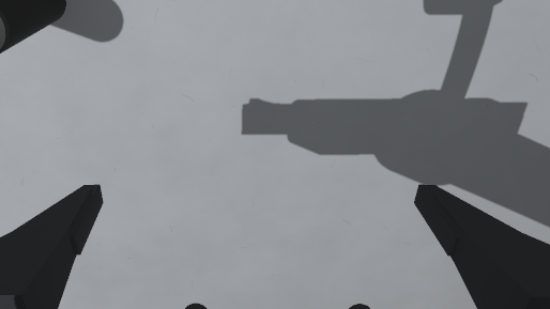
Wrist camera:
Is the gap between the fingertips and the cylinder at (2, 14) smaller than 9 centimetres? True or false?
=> False
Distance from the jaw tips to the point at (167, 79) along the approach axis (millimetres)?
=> 135 millimetres
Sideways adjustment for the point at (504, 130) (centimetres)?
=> Right 18.7 centimetres
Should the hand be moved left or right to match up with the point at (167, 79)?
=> Left
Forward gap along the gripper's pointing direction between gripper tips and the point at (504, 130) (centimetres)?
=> 14.0 centimetres
